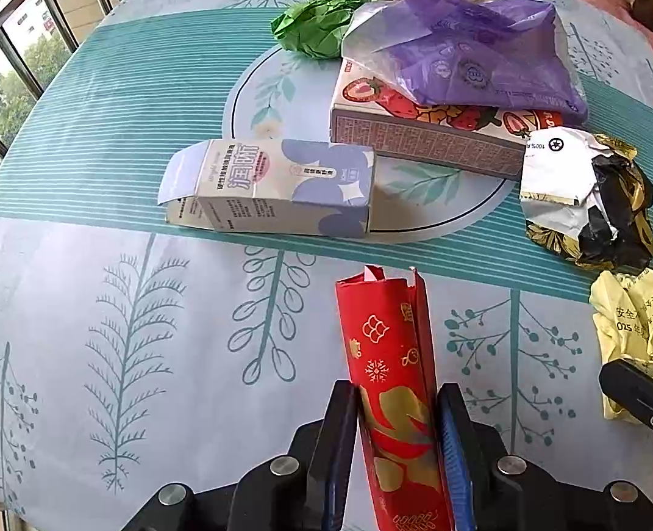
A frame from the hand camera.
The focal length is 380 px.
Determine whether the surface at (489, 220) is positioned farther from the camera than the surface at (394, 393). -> Yes.
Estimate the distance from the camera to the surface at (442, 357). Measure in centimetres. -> Approximately 17.8 cm.
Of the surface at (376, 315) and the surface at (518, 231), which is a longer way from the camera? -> The surface at (518, 231).
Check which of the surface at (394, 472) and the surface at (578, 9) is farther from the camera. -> The surface at (578, 9).
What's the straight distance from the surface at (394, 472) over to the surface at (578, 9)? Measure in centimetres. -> Approximately 53.7 cm.
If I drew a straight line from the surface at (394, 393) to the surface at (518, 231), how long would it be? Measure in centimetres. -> Approximately 15.3 cm.
